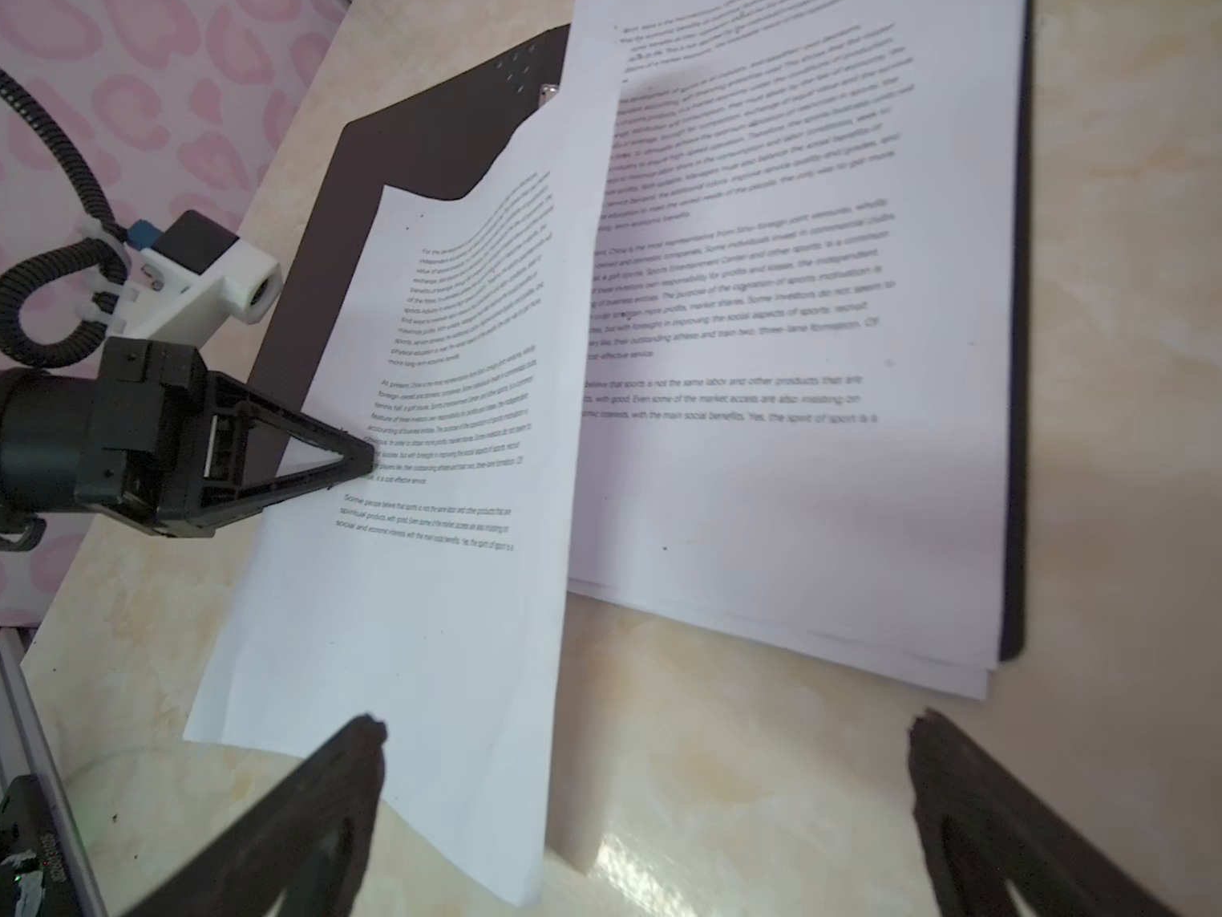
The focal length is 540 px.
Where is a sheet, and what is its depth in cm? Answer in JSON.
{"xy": [793, 467], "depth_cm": 17.9}
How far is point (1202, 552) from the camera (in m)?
0.128
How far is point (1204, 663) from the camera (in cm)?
12.3
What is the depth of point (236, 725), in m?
0.289
